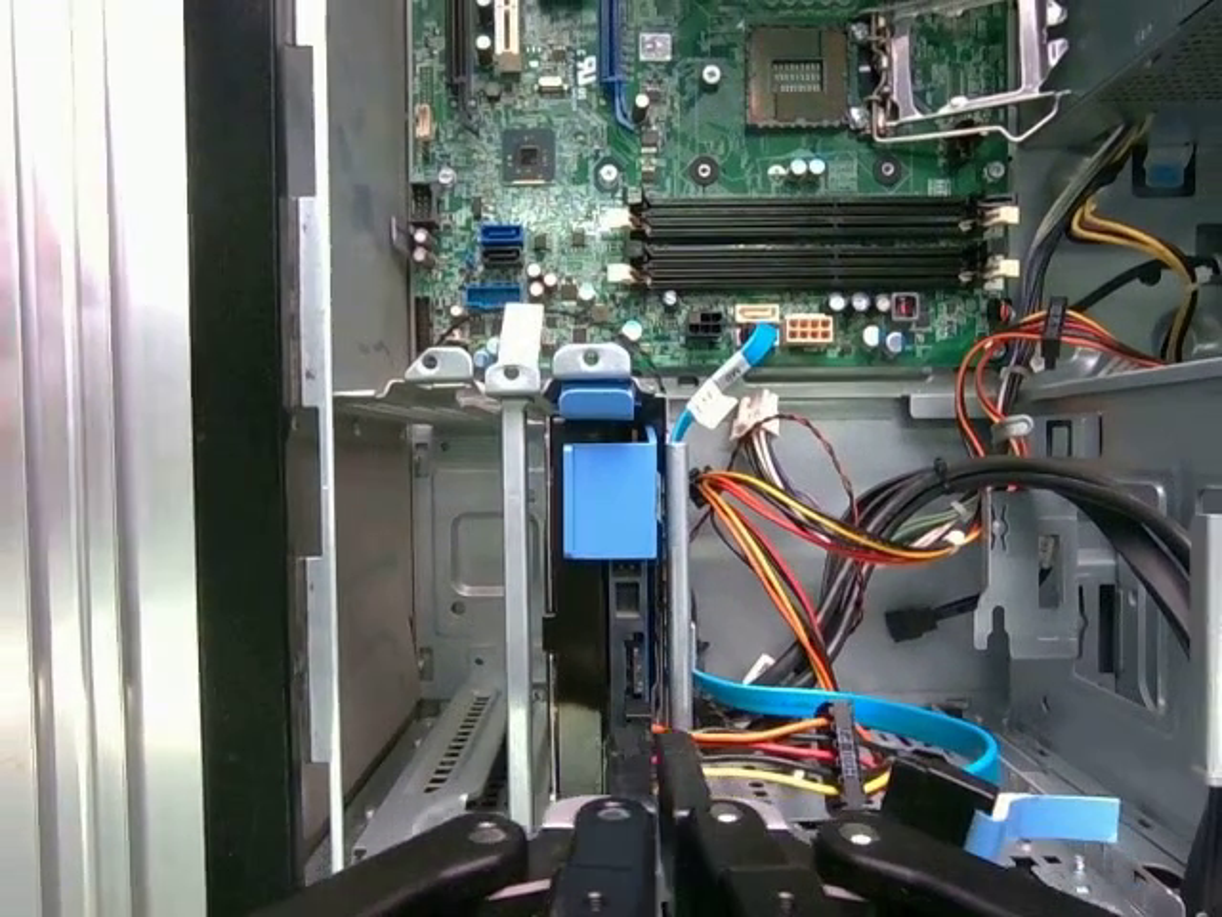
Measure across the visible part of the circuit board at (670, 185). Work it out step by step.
Physical size ≈ 24.3 cm
Edges: (413, 185), (1007, 185)
Apparent size = 1007 - 413 = 594 px
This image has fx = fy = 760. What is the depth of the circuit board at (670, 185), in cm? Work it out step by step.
Depth = focal length × physical size / apparent size = 760 × 24.3 / 594 = 31.1 cm
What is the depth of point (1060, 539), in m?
0.268
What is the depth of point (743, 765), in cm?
16.8
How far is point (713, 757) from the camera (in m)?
0.170
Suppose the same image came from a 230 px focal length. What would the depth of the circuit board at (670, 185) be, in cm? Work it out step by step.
Depth = focal length × physical size / apparent size = 230 × 24.3 / 594 = 9.4 cm
